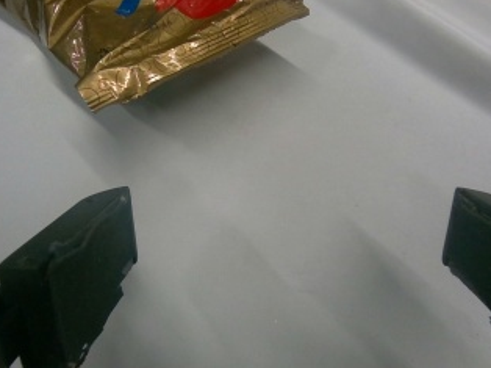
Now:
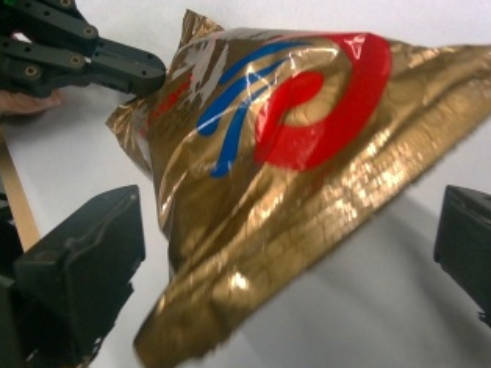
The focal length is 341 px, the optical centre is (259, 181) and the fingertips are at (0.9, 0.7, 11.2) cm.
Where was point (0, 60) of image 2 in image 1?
out of view
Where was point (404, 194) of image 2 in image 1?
[252, 40]
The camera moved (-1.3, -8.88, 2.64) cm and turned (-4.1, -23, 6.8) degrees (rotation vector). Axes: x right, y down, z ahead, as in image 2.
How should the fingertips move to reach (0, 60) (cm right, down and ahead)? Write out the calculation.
Match in image 1: out of view, so can't triangulate
Depth by eye ≈ 17.3 cm
Right of the camera = (x − centre x) × depth ÷ focal length = (0 − 259) × 17.3 ÷ 341 = -13.1 cm
Down from the camera = (y − centre y) × depth ÷ focal length = (60 − 181) × 17.3 ÷ 341 = -6.1 cm
Offset = (right, down, depth) − fingertips = (-13.1, -6.1, 17.3) − (0.9, 0.7, 11.2) = (-14.0, -6.8, 6.1) cm
Would the fingertips close on that exact spot? no
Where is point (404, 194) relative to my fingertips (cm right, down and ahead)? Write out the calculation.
Match in image 1: (252, 40)
Lens distortion: small
Without the rotation = (252, 40) rotated by (4.1, 23, -6.8) degrees = (377, -7)
Parallax in y = -7 − 194 = -201 px
Pixels from centre = -7 − 181 = -188 px
Depth = (focal length × move down − pixels from centre × move ahead) ÷ parallax = (341 × (-8.88) − (-188) × 2.64) ÷ (-201) = (-3028.08 − (-496.32)) ÷ (-201) = -2531.76 ÷ (-201) = 12.6 cm
Right of the camera = (x − centre x) × depth ÷ focal length = (404 − 259) × 12.6 ÷ 341 = 5.4 cm
Down from the camera = (y − centre y) × depth ÷ focal length = (194 − 181) × 12.6 ÷ 341 = 0.5 cm
Offset = (right, down, depth) − fingertips = (5.4, 0.5, 12.6) − (0.9, 0.7, 11.2) = (4.5, -0.2, 1.4) cm
Would the fingertips close on that exact spot? maybe
